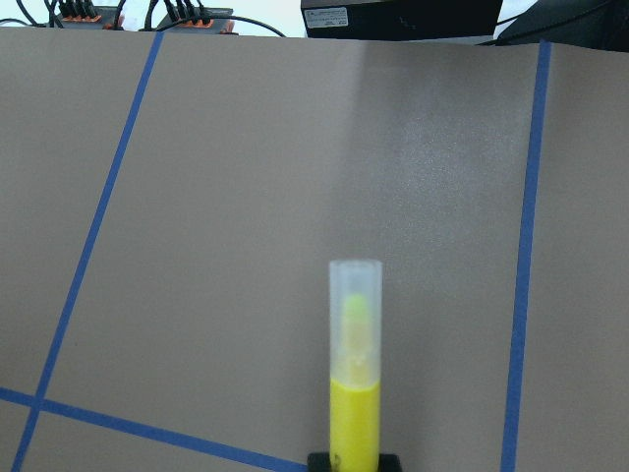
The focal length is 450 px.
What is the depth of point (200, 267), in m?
0.422
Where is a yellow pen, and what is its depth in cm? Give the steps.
Pixel: (355, 279)
Opposite edges: (330, 365), (379, 365)
Size in pixels = 379 - 330 = 49 px
Real size ≈ 1.5 cm
Distance = focal length * real size / size in pixels = 450 * 1.5 / 49 = 13.8 cm
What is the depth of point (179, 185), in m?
0.450
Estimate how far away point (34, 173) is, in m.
0.485
